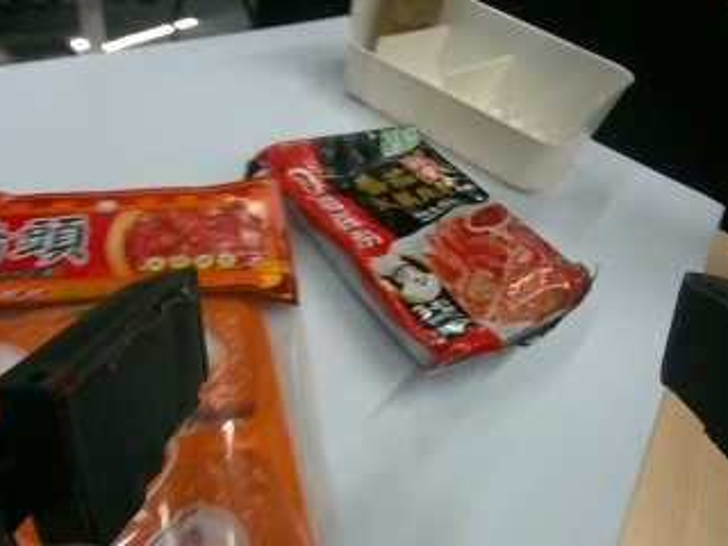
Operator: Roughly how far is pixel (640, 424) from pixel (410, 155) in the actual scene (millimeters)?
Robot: 238
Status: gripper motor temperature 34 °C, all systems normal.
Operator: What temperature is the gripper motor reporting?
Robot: 34 °C
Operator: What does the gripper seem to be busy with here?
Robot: Handling packaged food
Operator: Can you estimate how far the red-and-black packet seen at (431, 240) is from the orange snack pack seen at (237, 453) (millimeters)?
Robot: 170
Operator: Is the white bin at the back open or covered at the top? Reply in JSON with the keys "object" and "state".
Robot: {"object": "white bin", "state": "open"}
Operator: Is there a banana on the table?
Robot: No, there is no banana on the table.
